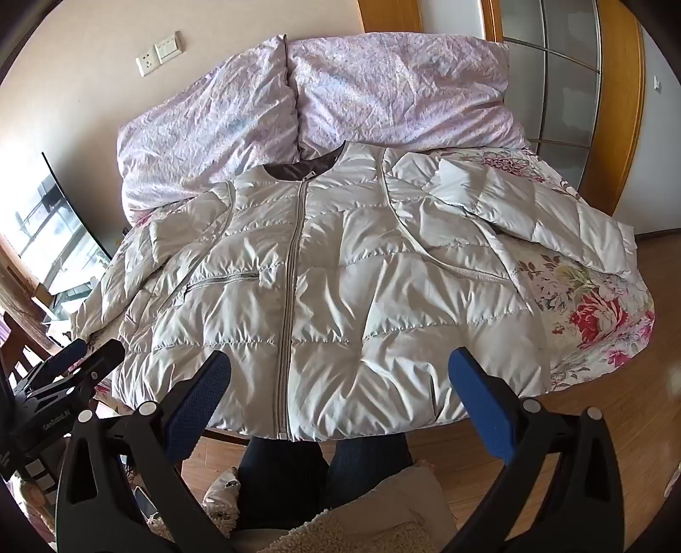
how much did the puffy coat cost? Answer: i can't tell its price from a photo.
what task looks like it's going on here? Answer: probably folding a jacket
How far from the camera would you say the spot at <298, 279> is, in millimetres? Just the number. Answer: 301
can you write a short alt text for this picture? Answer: a pale puffer jacket lies spread out in front of two patterned pillows, with black and blue grippers in the foreground.
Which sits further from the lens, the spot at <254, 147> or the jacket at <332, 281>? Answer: spot at <254, 147>
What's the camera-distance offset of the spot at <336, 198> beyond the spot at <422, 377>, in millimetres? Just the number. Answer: 217
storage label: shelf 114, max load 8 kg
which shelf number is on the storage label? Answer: shelf 114
